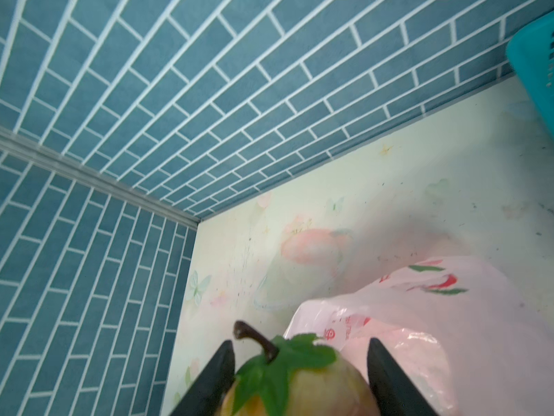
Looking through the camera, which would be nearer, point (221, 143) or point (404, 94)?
point (404, 94)

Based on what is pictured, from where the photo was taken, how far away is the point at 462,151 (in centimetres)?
37.4

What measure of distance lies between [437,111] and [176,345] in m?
0.837

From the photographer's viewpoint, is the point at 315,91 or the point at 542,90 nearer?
the point at 542,90

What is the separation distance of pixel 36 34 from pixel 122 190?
393 mm

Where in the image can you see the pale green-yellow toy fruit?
(306,388)

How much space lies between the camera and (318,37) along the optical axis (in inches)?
14.59

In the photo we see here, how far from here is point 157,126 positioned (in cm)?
54.4

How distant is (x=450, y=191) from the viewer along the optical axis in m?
0.361

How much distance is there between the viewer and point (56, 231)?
1.984 ft

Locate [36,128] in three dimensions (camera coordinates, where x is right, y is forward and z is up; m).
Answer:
(-0.517, 0.564, 0.161)

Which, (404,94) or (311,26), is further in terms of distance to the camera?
(404,94)

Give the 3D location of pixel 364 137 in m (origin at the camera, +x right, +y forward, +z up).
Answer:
(0.204, 0.530, 0.151)

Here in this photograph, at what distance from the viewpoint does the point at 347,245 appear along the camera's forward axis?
0.448 m

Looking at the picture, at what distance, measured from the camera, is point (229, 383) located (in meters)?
0.083

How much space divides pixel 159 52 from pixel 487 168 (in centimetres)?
55.4

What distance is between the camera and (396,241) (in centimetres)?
38.7

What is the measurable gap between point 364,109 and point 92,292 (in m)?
0.758
